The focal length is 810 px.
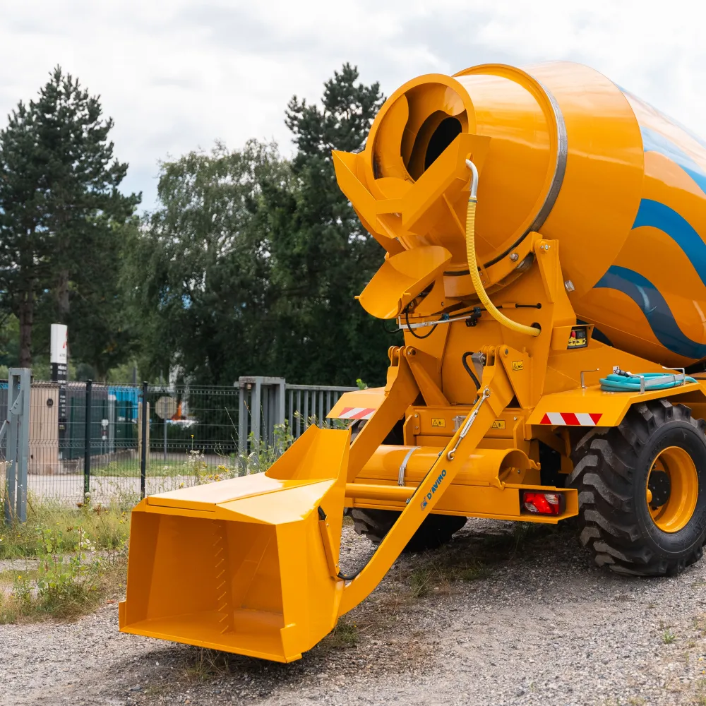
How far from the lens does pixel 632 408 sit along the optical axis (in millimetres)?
5367

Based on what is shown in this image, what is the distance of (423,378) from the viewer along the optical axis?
6031 mm

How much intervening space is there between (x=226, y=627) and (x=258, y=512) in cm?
75

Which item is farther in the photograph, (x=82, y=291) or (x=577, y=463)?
(x=82, y=291)

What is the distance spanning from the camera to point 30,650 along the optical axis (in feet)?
15.8

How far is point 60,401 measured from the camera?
15.4 m

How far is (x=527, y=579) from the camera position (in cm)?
568

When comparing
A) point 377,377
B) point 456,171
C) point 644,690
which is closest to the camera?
point 644,690

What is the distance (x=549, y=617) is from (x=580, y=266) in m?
2.35

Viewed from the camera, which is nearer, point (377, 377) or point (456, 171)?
point (456, 171)

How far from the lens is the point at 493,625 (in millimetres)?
4863

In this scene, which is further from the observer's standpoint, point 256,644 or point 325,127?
point 325,127

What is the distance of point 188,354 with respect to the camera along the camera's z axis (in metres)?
33.8

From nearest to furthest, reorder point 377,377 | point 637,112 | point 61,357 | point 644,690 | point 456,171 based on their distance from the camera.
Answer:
point 644,690 → point 456,171 → point 637,112 → point 61,357 → point 377,377

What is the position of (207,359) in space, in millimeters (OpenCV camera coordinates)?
(-6085, 250, 34000)

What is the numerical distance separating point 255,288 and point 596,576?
91.2ft

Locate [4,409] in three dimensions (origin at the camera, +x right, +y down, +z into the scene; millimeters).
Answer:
(-5851, 954, 13680)

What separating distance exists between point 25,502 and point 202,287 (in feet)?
84.7

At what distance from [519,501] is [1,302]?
3206 centimetres

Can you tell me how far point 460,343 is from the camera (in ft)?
19.5

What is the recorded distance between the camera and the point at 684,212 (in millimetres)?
6121

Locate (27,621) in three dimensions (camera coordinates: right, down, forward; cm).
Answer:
(-216, 178, 541)

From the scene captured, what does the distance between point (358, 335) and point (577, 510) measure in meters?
25.4
